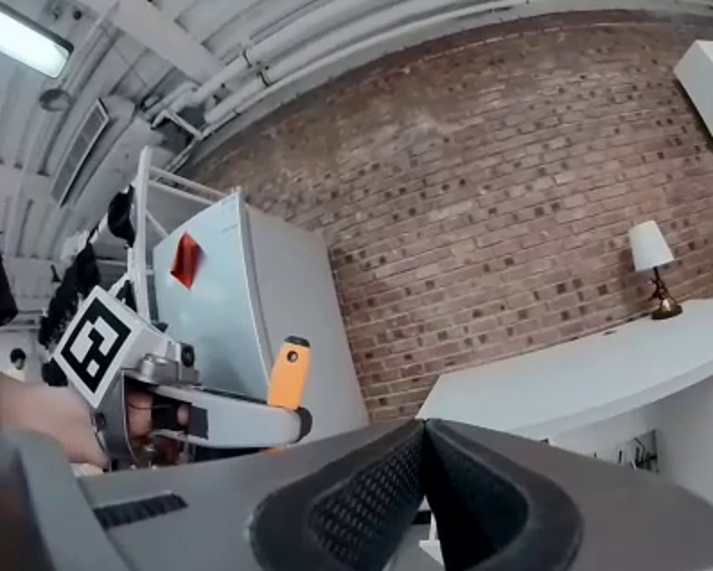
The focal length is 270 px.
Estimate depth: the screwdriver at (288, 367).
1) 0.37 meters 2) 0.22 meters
2
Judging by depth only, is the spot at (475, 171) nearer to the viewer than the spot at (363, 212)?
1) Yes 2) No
1
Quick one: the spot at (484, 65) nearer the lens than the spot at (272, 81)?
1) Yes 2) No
1
